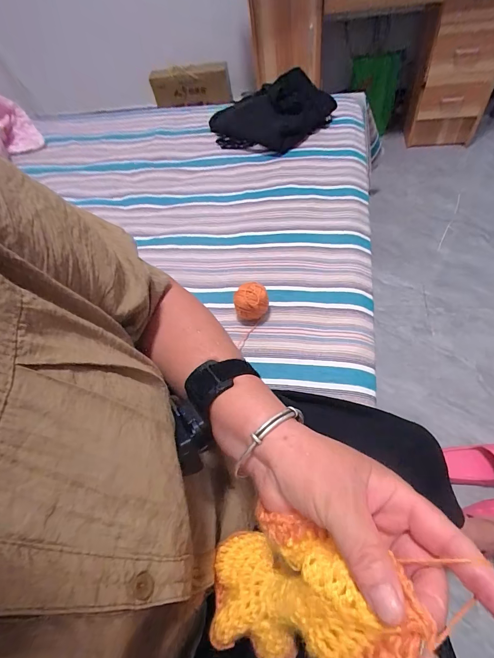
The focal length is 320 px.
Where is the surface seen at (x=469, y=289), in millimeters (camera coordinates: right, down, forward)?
(895, -153, 1237)

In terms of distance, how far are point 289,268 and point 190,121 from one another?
2.936 ft

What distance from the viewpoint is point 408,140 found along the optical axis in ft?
6.624

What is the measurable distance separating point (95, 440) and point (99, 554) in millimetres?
60

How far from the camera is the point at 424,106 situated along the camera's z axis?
1.813m

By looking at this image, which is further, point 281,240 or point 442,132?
point 442,132

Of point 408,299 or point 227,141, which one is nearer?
point 227,141

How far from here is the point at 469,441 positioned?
896mm

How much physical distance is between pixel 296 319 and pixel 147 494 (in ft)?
1.541

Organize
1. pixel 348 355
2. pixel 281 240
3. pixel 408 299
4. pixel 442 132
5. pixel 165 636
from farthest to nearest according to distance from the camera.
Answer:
pixel 442 132 > pixel 408 299 > pixel 281 240 > pixel 348 355 > pixel 165 636

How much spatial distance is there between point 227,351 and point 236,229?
1.922ft

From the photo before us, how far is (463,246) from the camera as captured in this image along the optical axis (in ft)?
4.605

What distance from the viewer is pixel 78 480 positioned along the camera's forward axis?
6.53 inches

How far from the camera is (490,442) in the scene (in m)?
0.879

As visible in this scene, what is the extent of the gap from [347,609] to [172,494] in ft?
0.377

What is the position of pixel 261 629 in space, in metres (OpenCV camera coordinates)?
(0.011, 0.218, 0.211)

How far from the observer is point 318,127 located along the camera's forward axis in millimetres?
1039

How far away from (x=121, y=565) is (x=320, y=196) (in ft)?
2.751

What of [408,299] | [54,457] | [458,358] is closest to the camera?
[54,457]

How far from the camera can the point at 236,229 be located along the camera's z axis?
806 millimetres

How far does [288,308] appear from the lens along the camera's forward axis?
0.630 m

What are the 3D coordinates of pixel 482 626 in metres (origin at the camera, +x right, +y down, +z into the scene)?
(0.582, 0.733, 0.679)
